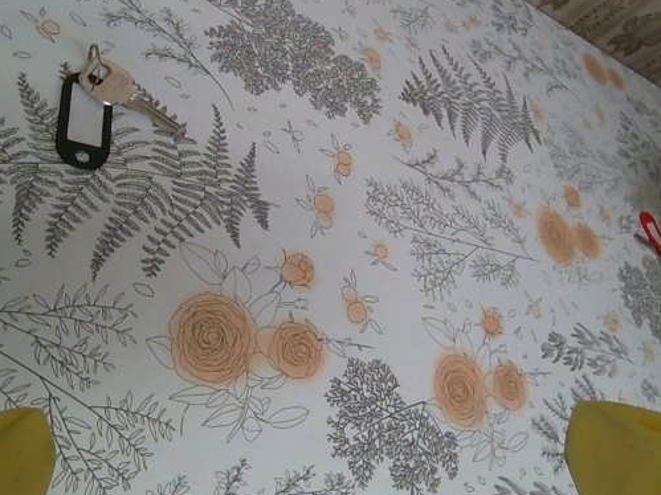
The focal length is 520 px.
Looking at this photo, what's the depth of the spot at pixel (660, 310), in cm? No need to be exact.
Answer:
46 centimeters
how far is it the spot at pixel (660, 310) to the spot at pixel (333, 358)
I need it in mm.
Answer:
346 millimeters
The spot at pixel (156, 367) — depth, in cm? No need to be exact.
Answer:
20 centimeters
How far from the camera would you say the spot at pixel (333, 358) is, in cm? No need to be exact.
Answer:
25 centimeters
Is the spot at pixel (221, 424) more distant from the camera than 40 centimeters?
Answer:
No
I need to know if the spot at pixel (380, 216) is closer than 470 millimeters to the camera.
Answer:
Yes
